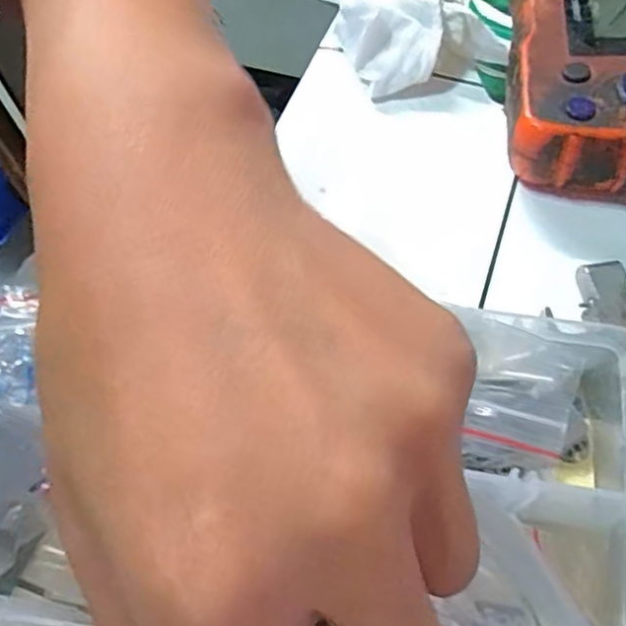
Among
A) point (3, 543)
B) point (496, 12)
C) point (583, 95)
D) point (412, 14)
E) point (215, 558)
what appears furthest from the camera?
point (496, 12)

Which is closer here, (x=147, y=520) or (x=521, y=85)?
(x=147, y=520)

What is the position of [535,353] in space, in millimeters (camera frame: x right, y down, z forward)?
(60, 11, 163)

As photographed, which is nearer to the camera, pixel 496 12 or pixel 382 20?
pixel 382 20

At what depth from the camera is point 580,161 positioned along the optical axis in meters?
0.209

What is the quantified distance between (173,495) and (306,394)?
2.3cm

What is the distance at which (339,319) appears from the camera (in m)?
0.100

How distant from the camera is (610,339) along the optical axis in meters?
0.159

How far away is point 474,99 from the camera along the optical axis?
10.32 inches

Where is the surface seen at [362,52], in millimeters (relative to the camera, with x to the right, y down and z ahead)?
(21, -110, 257)

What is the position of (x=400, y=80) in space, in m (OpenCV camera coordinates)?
(0.037, -0.098, 0.255)

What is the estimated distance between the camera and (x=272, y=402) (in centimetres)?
9.2

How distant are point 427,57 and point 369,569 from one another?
0.712 feet

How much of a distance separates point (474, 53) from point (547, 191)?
7.4 cm

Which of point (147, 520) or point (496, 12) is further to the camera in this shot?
point (496, 12)

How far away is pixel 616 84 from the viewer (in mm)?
207

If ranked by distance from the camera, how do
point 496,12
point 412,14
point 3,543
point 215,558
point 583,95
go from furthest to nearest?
point 496,12
point 412,14
point 583,95
point 3,543
point 215,558

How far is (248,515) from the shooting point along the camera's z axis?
8.5cm

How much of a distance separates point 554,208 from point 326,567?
7.38 inches

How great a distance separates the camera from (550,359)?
0.162 m

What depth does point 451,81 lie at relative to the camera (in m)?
0.266
